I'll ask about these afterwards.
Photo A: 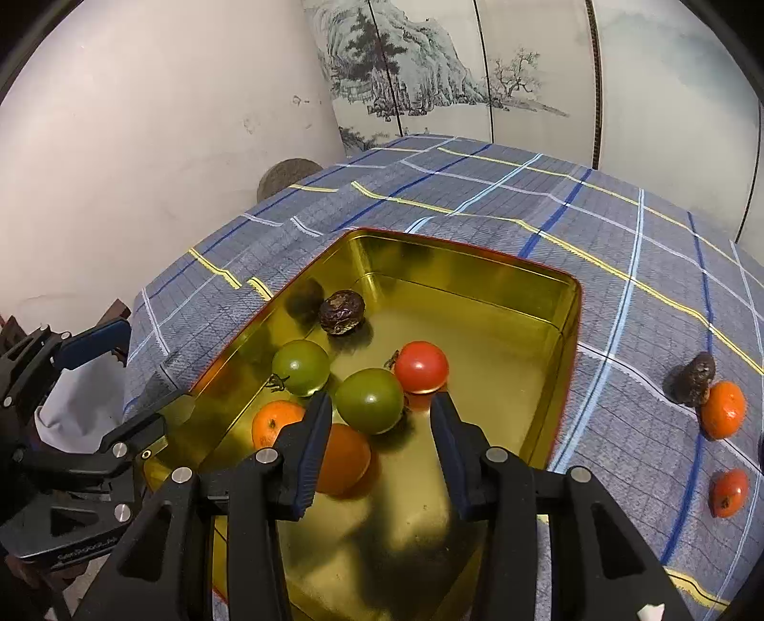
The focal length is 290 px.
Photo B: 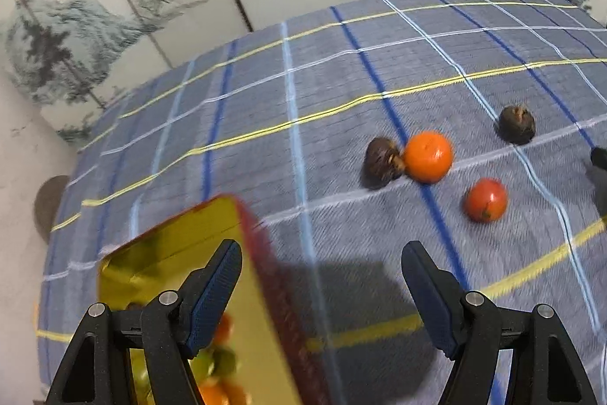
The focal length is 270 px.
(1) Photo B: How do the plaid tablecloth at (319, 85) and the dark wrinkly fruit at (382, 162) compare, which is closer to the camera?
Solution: the dark wrinkly fruit
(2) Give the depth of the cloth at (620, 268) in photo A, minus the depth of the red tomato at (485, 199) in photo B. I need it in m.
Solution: 0.044 m
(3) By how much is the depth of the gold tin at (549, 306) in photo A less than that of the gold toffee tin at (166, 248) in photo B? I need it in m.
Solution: 0.041 m
